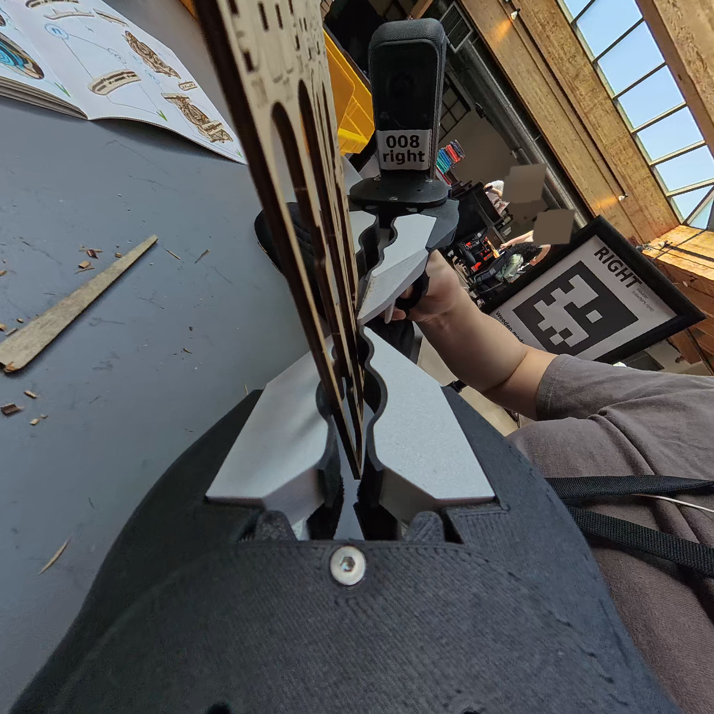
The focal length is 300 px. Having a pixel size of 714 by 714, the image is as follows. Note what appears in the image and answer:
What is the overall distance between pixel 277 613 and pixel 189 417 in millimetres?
103

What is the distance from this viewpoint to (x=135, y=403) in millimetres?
116

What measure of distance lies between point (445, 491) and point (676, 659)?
0.671ft

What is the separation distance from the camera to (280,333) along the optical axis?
0.647ft

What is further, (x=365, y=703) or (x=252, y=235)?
(x=252, y=235)

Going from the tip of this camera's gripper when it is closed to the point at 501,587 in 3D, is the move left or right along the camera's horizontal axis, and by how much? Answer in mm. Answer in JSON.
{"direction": "right", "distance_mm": 23}

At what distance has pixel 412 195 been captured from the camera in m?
0.215

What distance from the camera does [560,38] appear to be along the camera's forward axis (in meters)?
4.870

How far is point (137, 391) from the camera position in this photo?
119mm

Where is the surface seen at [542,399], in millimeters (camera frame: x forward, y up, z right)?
(370, -53, 229)

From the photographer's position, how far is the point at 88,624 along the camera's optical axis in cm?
4.7

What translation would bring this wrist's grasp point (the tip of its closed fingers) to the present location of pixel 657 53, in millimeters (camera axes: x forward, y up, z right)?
(4007, 4202, 4175)

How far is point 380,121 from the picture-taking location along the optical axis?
8.22 inches

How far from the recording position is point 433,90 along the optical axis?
18.5cm

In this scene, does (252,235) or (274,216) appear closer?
(274,216)

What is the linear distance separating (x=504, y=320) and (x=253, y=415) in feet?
2.335

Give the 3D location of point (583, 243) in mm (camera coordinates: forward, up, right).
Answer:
(585, 221, 443)

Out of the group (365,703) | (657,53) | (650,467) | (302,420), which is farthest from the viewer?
(657,53)

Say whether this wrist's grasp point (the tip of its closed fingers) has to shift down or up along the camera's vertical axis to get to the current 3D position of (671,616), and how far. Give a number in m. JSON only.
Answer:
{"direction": "down", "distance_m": 0.156}

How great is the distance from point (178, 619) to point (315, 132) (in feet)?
0.316

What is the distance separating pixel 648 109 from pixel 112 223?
7.700 m

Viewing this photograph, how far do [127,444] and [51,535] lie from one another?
0.030 m

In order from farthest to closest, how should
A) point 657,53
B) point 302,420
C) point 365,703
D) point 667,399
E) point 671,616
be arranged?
1. point 657,53
2. point 667,399
3. point 671,616
4. point 302,420
5. point 365,703

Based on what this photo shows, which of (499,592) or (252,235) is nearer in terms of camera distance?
(499,592)

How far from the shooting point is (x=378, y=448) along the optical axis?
0.075m

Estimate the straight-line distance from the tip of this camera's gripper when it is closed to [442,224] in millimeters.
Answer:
98

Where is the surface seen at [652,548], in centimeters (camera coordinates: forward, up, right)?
(18.4, -11.8, 18.2)
